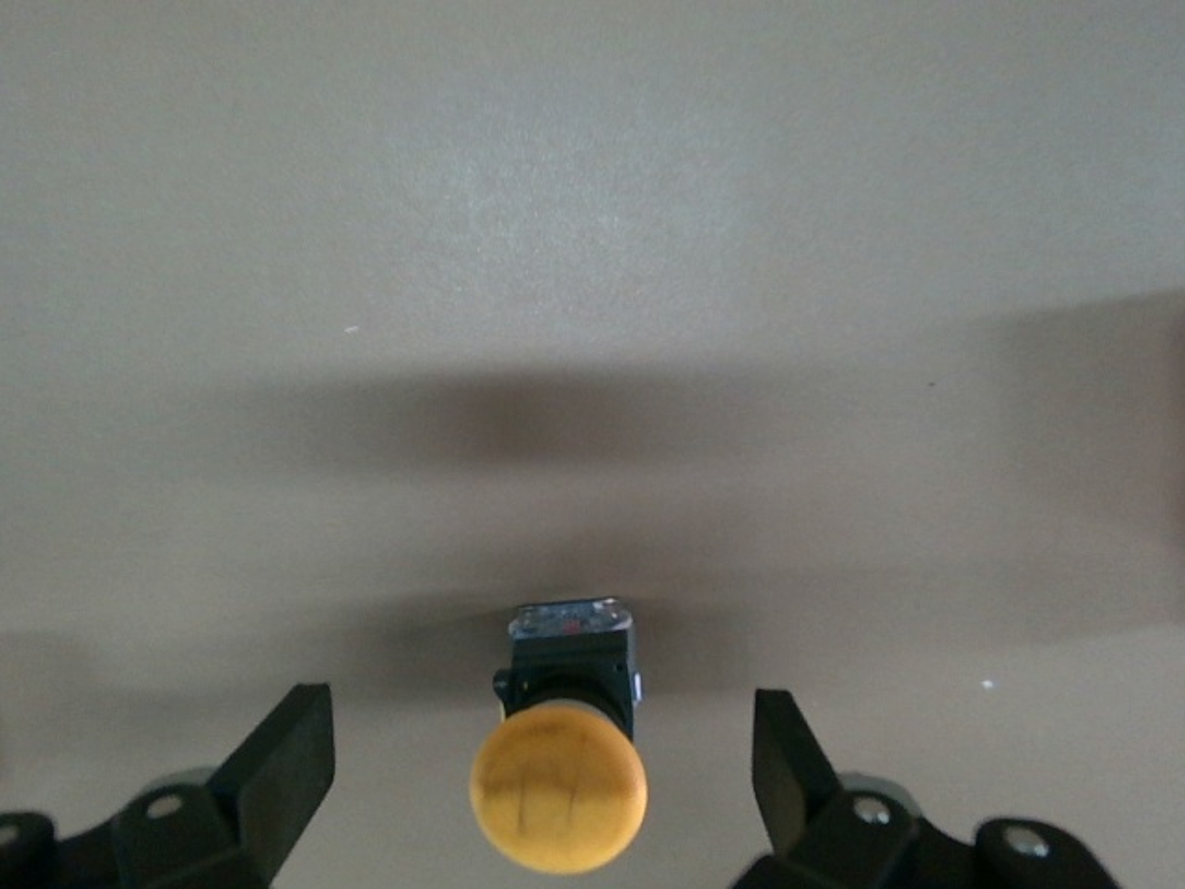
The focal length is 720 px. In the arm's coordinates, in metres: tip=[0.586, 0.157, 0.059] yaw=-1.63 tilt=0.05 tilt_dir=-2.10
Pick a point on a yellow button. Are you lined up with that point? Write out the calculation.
Yellow button: pixel (558, 791)
Going straight down, the gripper lands at: (550, 708)
Error right in the picture ≈ 0.002 m
Error up in the picture ≈ -0.010 m
Picture right, in the arm's axes = (cos(yaw), sin(yaw)) = (cos(-1.63), sin(-1.63)) = (-0.059, -0.998)
Picture up, in the arm's axes = (-sin(yaw), cos(yaw)) = (0.998, -0.059)
Move = error right × picture right + error up × picture up = 0.002 × (-0.059, -0.998) + (-0.010) × (0.998, -0.059) = (-0.010, -0.001) m
New position = tip + move = (0.586, 0.157) + (-0.010, -0.001) = (0.576, 0.156) m
Distance to move = √((-0.010)² + (-0.001)²) = 0.010 m
Lined up (within 0.02 m)? 0.010 < 0.02, so yes
